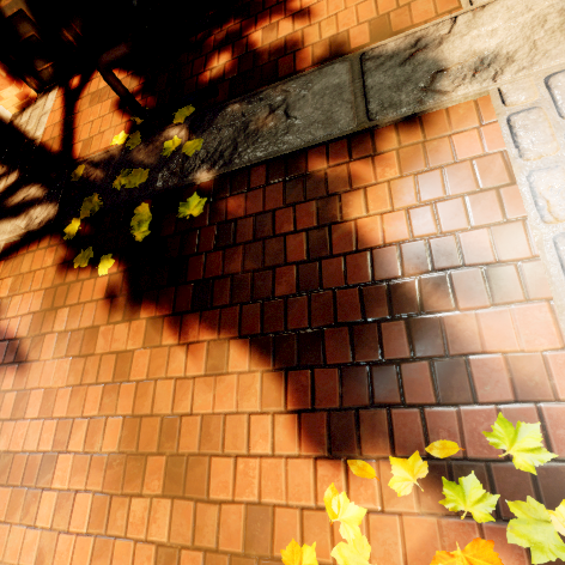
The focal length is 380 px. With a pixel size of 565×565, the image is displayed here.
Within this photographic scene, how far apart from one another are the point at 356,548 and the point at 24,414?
2.17 meters

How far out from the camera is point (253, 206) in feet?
7.68

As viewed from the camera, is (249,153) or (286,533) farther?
(249,153)

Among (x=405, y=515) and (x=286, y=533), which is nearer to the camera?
(x=405, y=515)

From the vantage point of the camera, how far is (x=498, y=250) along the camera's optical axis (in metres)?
1.71

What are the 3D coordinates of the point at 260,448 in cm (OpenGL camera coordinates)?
(-11, -76, -171)

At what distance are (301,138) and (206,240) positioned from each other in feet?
2.80

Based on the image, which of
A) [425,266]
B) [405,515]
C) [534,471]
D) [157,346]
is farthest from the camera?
[157,346]

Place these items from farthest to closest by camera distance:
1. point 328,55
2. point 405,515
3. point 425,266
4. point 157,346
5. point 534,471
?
point 328,55 → point 157,346 → point 425,266 → point 405,515 → point 534,471

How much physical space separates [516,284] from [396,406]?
0.70 metres

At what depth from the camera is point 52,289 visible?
276 cm

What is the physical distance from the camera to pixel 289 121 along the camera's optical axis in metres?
2.50

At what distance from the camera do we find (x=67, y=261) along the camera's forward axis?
2.83m

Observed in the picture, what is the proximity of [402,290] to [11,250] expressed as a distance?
10.6 ft

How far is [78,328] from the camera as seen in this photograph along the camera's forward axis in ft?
8.16

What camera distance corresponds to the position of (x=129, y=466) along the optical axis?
1.92m

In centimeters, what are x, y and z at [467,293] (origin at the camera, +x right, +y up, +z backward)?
(78, -5, -168)

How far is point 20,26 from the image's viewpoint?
3.66m

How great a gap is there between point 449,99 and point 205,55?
213 centimetres

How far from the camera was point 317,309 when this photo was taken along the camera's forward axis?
6.23 ft

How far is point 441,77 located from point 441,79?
0.02 meters

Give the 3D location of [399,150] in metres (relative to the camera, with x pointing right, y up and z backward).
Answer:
(0.61, 0.70, -2.13)

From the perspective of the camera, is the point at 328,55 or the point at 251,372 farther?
the point at 328,55
